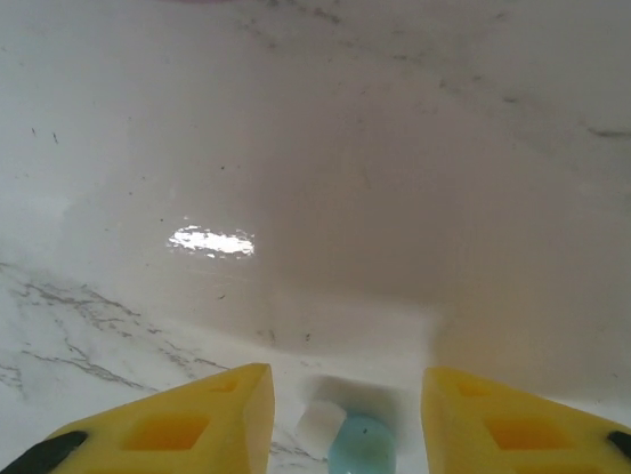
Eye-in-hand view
Getting the TCP in line with the teal earbud at pixel (361, 452) takes 0cm right and 2cm down.
